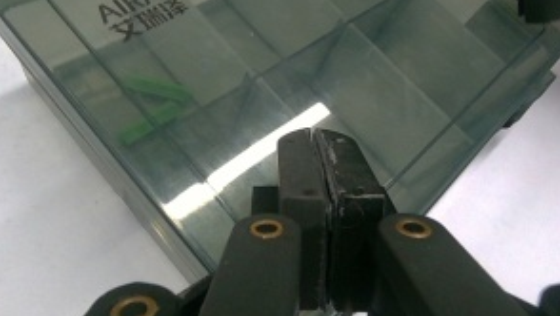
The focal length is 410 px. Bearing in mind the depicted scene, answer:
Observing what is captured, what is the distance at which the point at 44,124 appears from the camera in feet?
0.479

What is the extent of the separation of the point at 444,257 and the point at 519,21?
0.178 meters

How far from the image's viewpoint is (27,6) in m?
0.130

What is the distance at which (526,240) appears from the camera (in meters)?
0.187

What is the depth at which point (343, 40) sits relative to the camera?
159 millimetres

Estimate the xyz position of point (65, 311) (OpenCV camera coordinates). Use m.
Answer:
(-0.065, 0.046, 0.123)

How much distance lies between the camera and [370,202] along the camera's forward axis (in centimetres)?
8.1

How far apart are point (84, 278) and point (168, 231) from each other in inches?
1.64

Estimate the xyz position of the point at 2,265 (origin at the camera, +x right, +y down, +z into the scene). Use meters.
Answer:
(-0.084, 0.033, 0.123)

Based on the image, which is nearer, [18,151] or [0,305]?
[0,305]

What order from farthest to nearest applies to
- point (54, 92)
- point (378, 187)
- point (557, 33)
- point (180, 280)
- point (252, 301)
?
point (557, 33), point (180, 280), point (54, 92), point (378, 187), point (252, 301)

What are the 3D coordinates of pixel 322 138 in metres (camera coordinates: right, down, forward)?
(0.011, -0.005, 0.109)

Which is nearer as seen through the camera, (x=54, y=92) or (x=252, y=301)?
(x=252, y=301)

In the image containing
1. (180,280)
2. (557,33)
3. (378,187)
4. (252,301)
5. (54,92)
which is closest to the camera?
(252,301)

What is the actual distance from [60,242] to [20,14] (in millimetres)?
74

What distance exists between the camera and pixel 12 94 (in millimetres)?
147

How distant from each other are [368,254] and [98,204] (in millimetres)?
98

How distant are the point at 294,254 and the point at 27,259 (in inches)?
3.95

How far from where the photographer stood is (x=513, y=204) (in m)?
0.194

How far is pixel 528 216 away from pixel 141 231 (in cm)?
17.1

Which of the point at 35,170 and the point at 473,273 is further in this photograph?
the point at 35,170

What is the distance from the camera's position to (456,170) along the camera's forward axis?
148mm

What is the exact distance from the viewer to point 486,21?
201 mm
